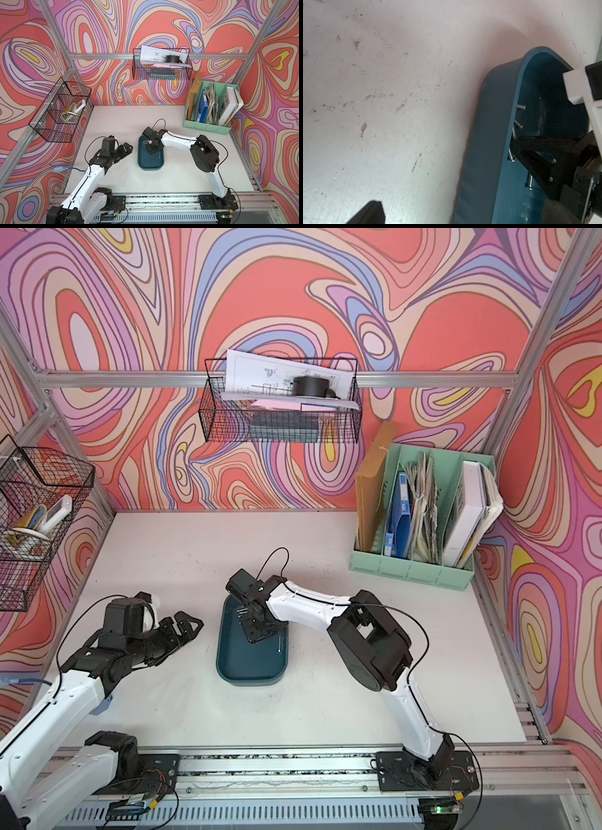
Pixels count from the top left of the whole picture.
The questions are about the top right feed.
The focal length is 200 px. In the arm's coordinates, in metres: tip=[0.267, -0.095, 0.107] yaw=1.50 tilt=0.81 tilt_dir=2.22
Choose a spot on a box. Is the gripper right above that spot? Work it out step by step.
Box: pixel (479, 172)
Where the gripper would land: (393, 166)
Error right in the image ≈ 0.075 m
Error up in the image ≈ -0.012 m
Image right, in the arm's axes = (cos(yaw), sin(yaw)) = (cos(1.50), sin(1.50)) = (0.071, 0.997)
Image up, in the arm's axes = (-sin(yaw), cos(yaw)) = (-0.997, 0.071)
Move = error right · image right + error up · image up = 0.075 · (0.071, 0.997) + (-0.012) · (-0.997, 0.071) = (0.017, 0.074) m
Goal = tip + move = (0.267, -0.095) + (0.017, 0.074) = (0.284, -0.021) m
Length of the move = √(0.017² + 0.074²) = 0.076 m
Lined up (within 0.02 m)? 0.076 ≥ 0.02, so no
